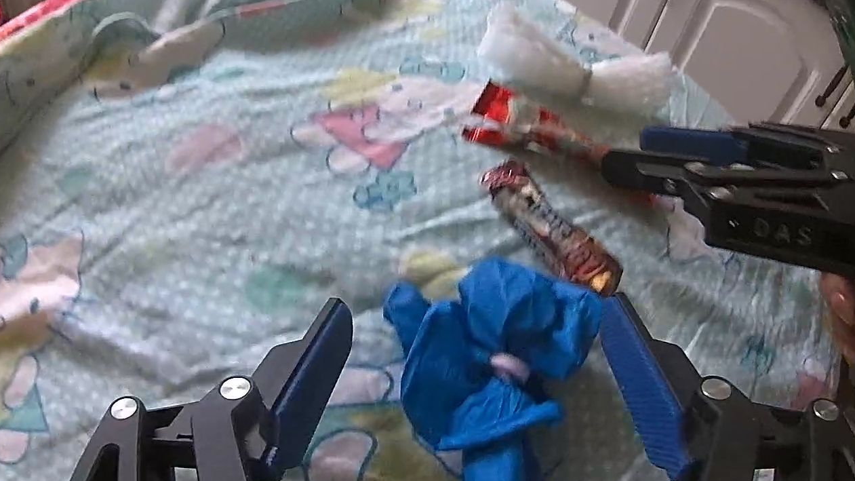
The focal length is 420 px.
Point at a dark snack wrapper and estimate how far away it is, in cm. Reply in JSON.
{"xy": [567, 247], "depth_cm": 16.7}
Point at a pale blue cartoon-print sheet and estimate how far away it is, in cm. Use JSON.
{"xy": [160, 174], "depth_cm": 15.2}
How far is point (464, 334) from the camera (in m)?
0.121
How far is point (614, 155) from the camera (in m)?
0.183
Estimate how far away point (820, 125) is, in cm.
56.7
